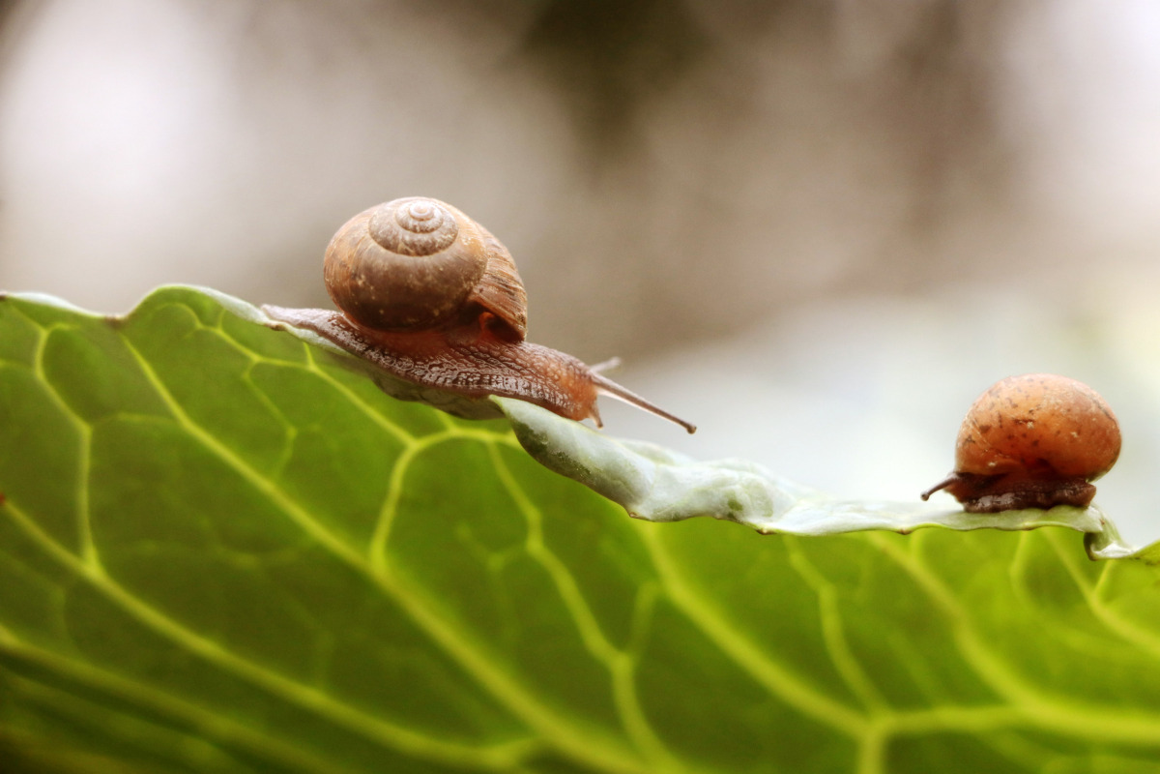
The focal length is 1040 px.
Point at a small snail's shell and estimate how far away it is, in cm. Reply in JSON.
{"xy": [424, 271], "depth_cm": 7.7}
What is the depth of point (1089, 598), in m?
0.055
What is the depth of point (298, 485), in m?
0.057
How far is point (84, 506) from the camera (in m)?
0.057
